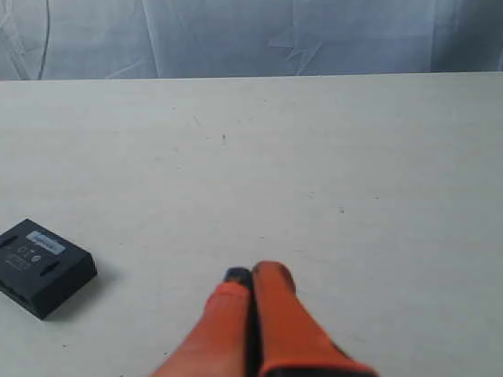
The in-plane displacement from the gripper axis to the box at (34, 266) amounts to 16.1 cm to the left and 10.6 cm down.
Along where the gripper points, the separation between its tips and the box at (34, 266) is 19.7 cm.
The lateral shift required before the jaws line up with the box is 16.1 cm to the left.
